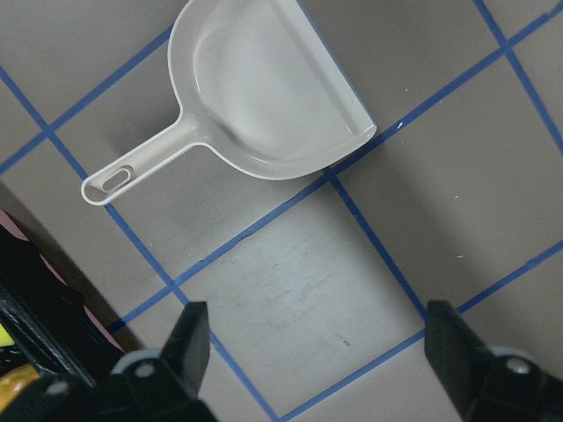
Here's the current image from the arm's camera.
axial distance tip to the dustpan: 33.5 cm
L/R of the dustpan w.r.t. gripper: Left
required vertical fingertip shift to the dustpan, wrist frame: 10.1 cm up
